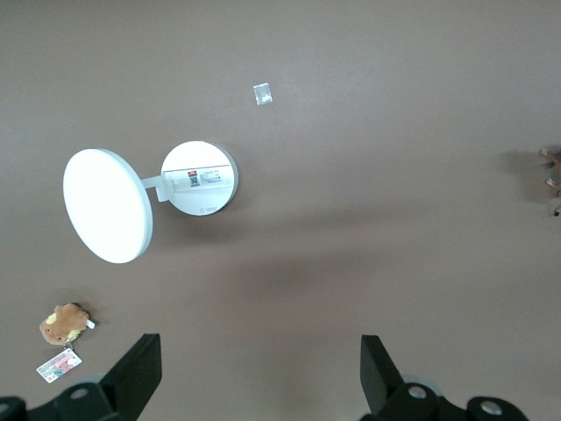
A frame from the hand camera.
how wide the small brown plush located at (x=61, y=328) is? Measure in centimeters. 8.0 centimeters
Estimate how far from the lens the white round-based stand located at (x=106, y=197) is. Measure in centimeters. About 33.2 centimeters.
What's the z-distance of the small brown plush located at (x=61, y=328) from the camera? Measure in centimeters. It's about 60.0 centimeters away.
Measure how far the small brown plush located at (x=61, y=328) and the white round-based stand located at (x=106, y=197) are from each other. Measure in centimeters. About 41.1 centimeters apart.
